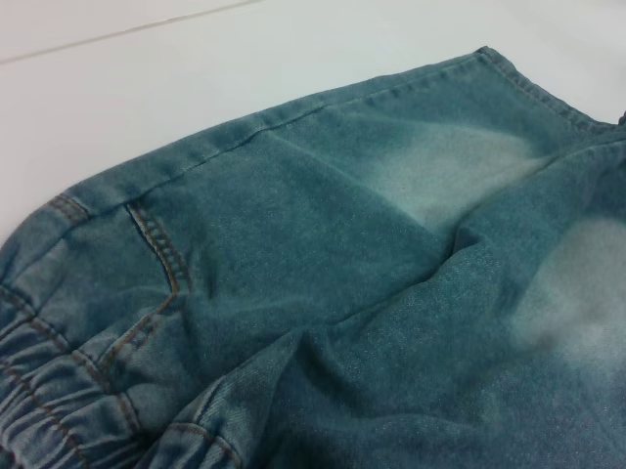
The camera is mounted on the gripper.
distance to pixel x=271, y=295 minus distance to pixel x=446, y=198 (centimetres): -9.5
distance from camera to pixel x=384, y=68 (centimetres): 48.3
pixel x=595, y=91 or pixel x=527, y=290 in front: pixel x=527, y=290
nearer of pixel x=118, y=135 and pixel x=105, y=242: pixel x=105, y=242
